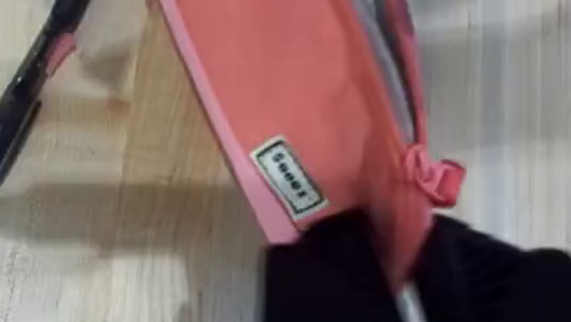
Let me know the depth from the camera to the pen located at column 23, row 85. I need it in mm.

226mm.

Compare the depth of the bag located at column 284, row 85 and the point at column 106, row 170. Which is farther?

The point at column 106, row 170.

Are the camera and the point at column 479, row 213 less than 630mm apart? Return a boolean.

True

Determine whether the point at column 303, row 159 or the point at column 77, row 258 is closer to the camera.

The point at column 303, row 159.

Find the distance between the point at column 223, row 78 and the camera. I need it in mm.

185mm.

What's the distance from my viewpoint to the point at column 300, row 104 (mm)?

169mm.

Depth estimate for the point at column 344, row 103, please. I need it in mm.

160mm.

